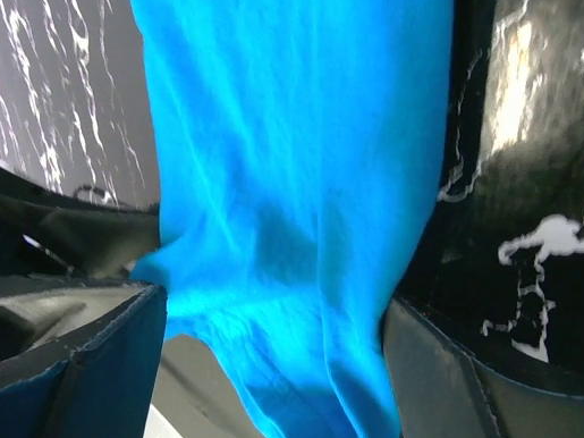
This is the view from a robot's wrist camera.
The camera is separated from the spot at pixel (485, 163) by 11.5 cm.
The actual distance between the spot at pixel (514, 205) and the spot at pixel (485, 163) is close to 1.3 cm.
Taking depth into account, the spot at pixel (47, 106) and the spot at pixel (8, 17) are 8.5 cm apart.
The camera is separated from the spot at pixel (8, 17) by 37.2 cm.
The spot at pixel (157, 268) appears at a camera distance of 20.3 cm.
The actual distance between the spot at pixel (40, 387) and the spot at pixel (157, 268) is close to 13.6 cm.
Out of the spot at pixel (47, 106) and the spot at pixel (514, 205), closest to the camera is the spot at pixel (514, 205).
